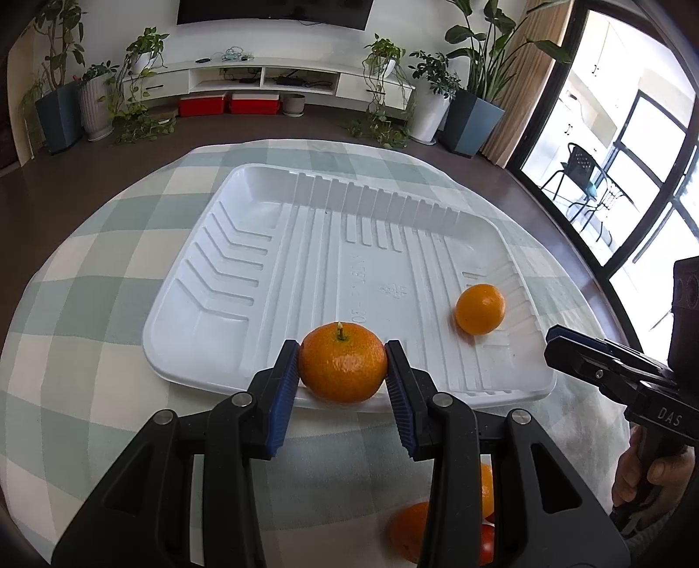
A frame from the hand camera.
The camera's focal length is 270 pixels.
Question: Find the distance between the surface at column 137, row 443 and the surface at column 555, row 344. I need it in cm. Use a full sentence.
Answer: The 3D distance between the surface at column 137, row 443 and the surface at column 555, row 344 comes to 19.1 cm.

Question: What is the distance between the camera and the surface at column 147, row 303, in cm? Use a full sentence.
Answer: The surface at column 147, row 303 lies at roughly 14.8 cm from the camera.

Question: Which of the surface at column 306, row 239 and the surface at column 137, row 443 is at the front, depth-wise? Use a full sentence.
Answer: Depth-wise, of the surface at column 306, row 239 and the surface at column 137, row 443, the nearer is the surface at column 137, row 443.

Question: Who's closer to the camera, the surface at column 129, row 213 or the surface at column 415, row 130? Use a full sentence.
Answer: Measured from the camera, the closer of the surface at column 129, row 213 and the surface at column 415, row 130 is the surface at column 129, row 213.

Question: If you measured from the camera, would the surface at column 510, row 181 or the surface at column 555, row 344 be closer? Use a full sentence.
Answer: In the depth comparison of the surface at column 510, row 181 and the surface at column 555, row 344, the closer one is the surface at column 555, row 344.

